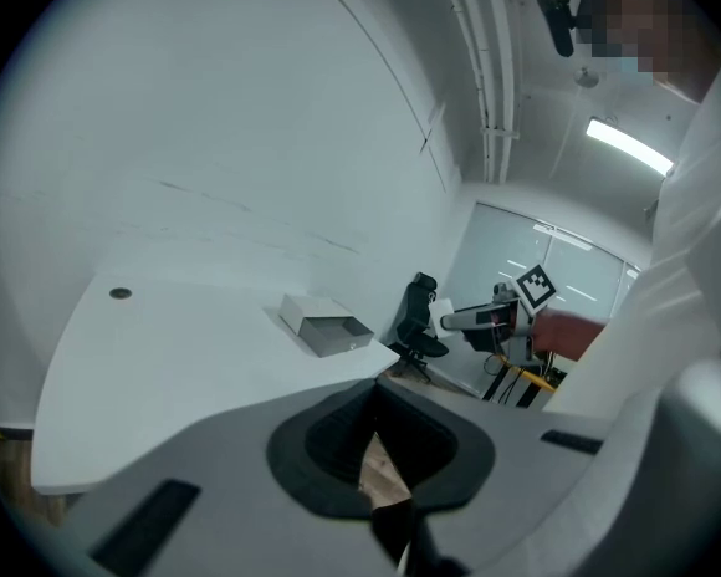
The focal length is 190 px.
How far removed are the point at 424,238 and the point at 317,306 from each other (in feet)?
5.00

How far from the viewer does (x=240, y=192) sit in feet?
1.73

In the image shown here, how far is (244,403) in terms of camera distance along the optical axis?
255 mm

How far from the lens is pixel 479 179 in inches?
78.29

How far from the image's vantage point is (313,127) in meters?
0.60

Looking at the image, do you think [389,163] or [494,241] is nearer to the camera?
[389,163]

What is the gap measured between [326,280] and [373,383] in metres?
0.95

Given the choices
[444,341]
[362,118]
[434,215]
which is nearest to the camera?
[362,118]

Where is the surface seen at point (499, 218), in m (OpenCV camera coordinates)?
(1.680, -0.866, 1.872)

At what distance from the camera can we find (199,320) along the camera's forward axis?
387mm

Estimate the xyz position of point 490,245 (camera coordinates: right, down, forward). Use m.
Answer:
(1.548, -0.519, 1.925)

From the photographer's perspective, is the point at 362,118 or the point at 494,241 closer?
the point at 362,118

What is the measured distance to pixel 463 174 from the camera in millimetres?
2070

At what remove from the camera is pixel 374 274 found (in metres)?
1.38

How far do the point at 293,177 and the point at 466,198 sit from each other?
2.29 m

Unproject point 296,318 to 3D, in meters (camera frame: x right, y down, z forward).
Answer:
(-0.194, 0.092, 0.551)

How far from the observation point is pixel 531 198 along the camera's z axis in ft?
5.42

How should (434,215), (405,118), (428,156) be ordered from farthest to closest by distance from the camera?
(434,215) > (428,156) > (405,118)

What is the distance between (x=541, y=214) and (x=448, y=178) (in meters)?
1.26

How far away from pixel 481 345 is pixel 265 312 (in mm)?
601

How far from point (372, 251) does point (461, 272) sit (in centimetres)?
142.9

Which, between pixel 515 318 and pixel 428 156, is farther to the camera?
pixel 428 156

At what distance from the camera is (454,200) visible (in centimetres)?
210.4
